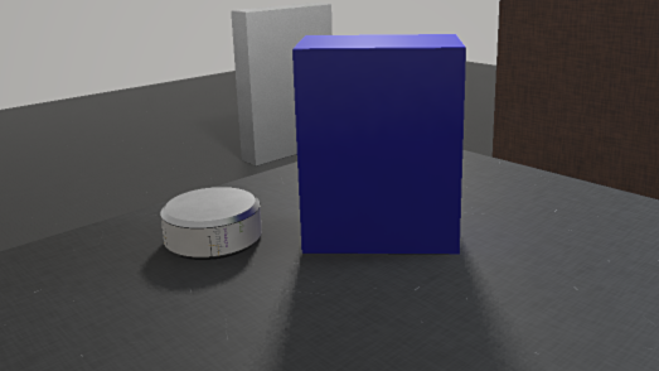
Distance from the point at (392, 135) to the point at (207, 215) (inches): 6.7
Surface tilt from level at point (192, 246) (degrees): 90
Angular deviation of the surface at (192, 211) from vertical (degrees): 90
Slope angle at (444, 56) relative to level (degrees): 90
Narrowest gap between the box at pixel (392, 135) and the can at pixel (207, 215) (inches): 1.6
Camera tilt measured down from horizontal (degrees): 21
